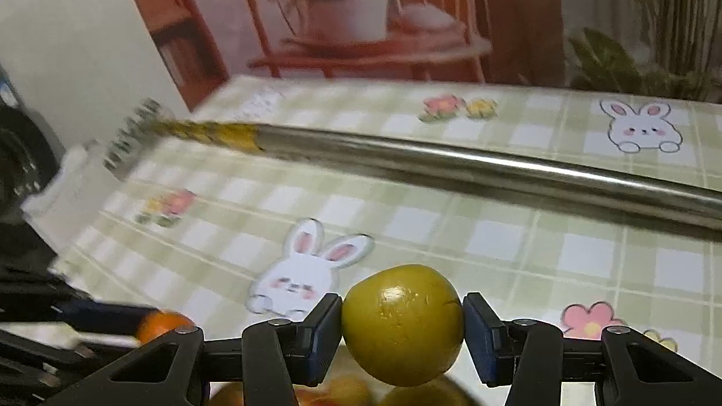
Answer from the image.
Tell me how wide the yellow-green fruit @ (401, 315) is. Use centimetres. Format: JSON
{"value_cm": 4.0}
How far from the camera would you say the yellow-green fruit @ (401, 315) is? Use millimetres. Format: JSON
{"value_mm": 131}
